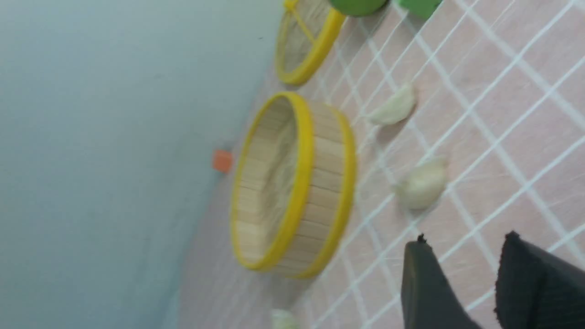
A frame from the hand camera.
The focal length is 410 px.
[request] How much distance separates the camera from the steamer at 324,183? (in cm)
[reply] I'd say 41.5cm.
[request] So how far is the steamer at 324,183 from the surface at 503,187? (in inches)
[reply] About 7.1in.
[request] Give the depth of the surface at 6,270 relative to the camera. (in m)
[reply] It's roughly 0.915m from the lens.
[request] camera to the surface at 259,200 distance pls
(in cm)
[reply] About 58.5cm.
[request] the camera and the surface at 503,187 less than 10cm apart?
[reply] no
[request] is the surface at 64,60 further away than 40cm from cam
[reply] yes
